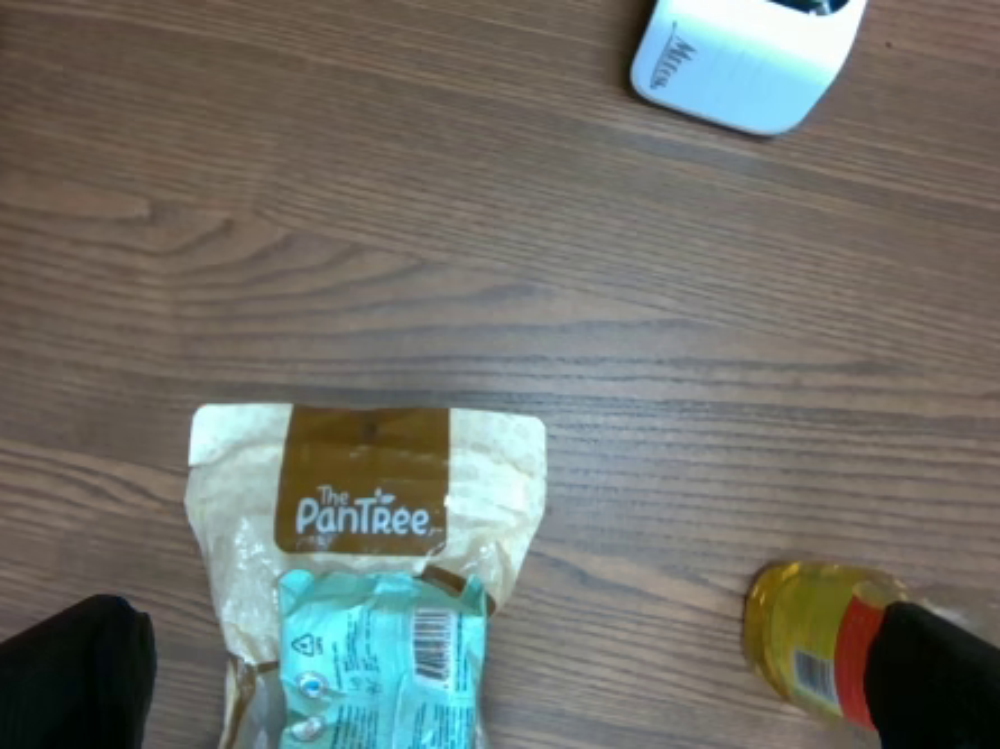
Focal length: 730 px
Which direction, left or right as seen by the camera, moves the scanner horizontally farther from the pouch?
Right.
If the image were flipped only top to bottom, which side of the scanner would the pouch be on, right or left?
Left.
